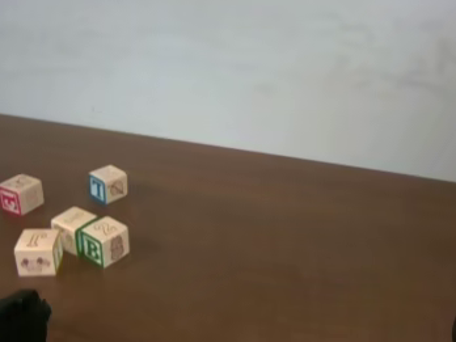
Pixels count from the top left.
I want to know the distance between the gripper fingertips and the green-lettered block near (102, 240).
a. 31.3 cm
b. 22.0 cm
a
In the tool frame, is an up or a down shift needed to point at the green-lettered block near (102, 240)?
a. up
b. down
b
